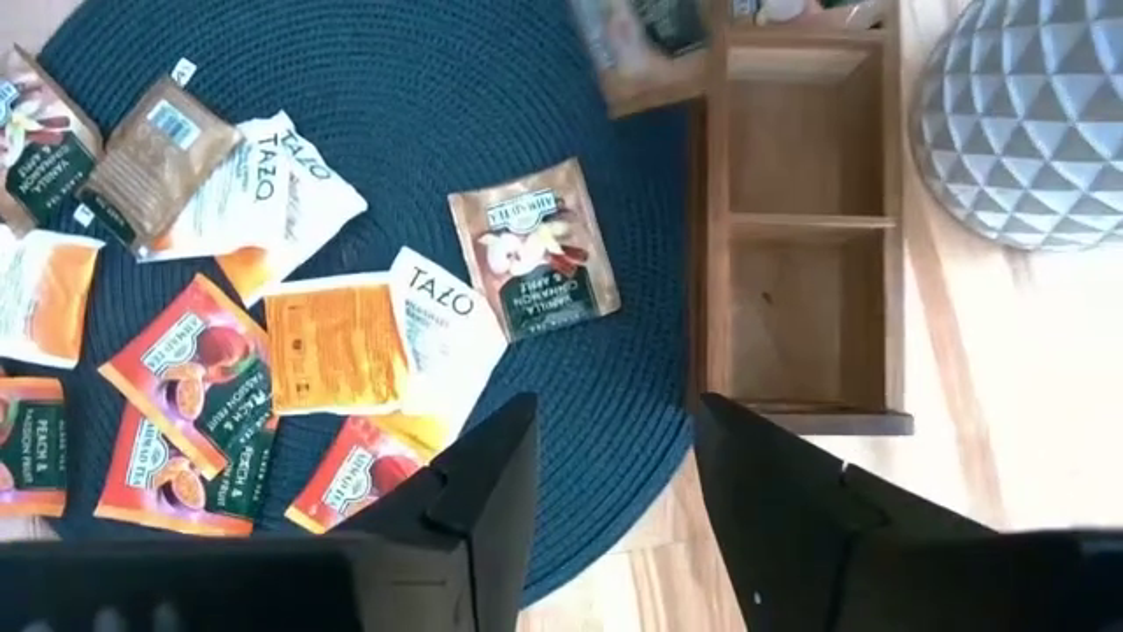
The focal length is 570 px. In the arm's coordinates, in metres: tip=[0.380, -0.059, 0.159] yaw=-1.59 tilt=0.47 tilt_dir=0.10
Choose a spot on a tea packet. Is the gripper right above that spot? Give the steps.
Tea packet: pixel (529, 229)
Spot straight below the gripper: (615, 392)
Gap right in the picture ≈ -0.042 m
Gap up in the picture ≈ 0.078 m
Picture right, in the arm's axes = (cos(yaw), sin(yaw)) = (cos(-1.59), sin(-1.59)) = (-0.019, -1.000)
Picture up, in the arm's axes = (-sin(yaw), cos(yaw)) = (1.000, -0.019)
Move = gap right × picture right + gap up × picture up = -0.042 × (-0.019, -1.000) + 0.078 × (1.000, -0.019) = (0.079, 0.041) m
New position = tip + move = (0.380, -0.059) + (0.079, 0.041) = (0.459, -0.018) m
Length of the move = √(0.079² + 0.041²) = 0.089 m
Lined up (within 0.02 m)? 0.089 ≥ 0.02, so no
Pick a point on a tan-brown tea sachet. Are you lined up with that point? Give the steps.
Tan-brown tea sachet: pixel (172, 141)
Spot straight below the gripper: (615, 392)
Gap right in the picture ≈ -0.216 m
Gap up in the picture ≈ 0.121 m
Picture right, in the arm's axes = (cos(yaw), sin(yaw)) = (cos(-1.59), sin(-1.59)) = (-0.019, -1.000)
Picture up, in the arm's axes = (-sin(yaw), cos(yaw)) = (1.000, -0.019)
Move = gap right × picture right + gap up × picture up = -0.216 × (-0.019, -1.000) + 0.121 × (1.000, -0.019) = (0.125, 0.214) m
New position = tip + move = (0.380, -0.059) + (0.125, 0.214) = (0.505, 0.155) m
Length of the move = √(0.125² + 0.214²) = 0.248 m
Lined up (within 0.02 m)? 0.248 ≥ 0.02, so no
